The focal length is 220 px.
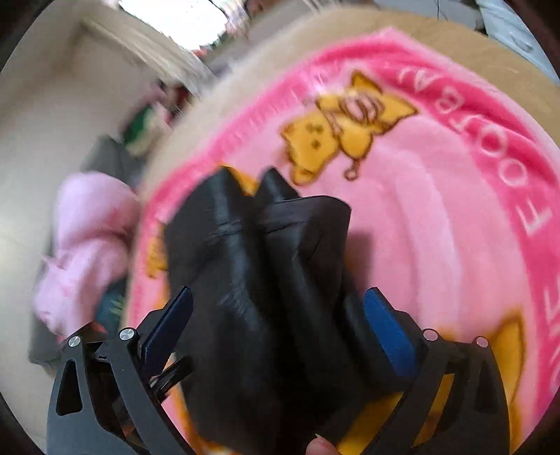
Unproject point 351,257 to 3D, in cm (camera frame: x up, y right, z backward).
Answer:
(-2.8, 7.3, -20.4)

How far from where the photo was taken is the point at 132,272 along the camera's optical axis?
0.741 m

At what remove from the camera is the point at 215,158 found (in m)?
0.526

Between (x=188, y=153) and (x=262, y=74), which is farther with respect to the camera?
(x=188, y=153)

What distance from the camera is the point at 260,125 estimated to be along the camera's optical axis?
1.431 ft

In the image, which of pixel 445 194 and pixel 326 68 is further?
pixel 326 68

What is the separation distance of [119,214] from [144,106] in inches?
59.49

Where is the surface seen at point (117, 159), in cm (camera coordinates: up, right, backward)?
(68.7, -156.5, -156.0)

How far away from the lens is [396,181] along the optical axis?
0.196 metres

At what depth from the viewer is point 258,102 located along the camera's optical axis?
499 millimetres

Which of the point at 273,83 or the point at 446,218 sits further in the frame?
the point at 273,83

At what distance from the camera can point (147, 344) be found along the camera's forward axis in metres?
0.060

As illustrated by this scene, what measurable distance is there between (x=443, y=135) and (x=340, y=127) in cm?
15.2

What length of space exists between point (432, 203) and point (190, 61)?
8.994 ft

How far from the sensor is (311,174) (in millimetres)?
284

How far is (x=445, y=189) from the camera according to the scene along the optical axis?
0.156 meters

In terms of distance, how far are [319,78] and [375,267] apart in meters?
0.403

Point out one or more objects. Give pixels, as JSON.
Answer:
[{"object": "jacket", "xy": [265, 265]}, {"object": "pink garment", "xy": [87, 245]}]
